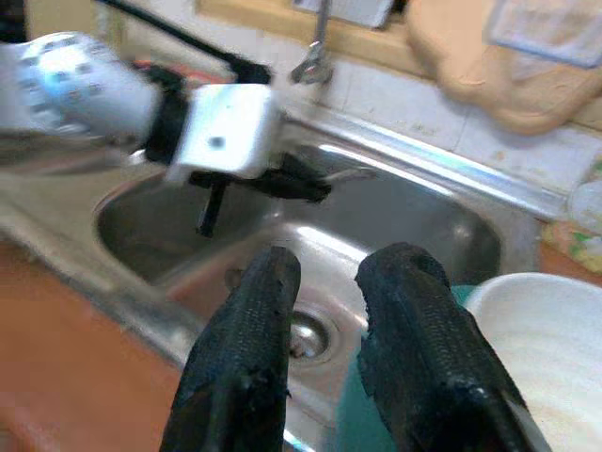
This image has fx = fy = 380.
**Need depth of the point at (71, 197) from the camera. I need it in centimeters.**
Maybe 30.8 cm.

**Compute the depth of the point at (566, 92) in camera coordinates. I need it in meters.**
About 0.446 m.

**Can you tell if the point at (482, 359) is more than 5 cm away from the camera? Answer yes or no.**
yes

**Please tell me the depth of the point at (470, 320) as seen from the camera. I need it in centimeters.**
Maybe 7.0 cm.

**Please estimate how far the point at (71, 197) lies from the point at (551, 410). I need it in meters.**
Straight line: 0.357 m.

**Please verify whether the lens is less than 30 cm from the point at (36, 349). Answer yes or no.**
yes

